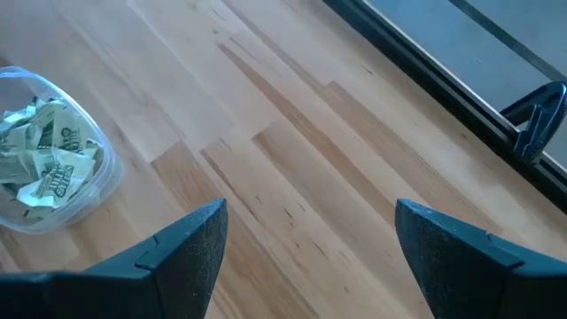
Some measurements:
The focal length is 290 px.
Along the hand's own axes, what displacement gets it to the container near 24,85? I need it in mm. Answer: left 281; up 25; forward 203
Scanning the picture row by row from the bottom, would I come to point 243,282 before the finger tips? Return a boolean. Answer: true
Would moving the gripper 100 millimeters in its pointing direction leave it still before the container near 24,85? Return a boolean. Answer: true
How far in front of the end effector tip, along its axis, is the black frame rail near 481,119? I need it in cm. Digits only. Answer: 19.2
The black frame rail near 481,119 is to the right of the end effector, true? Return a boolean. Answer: true
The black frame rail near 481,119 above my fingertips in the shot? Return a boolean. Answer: true
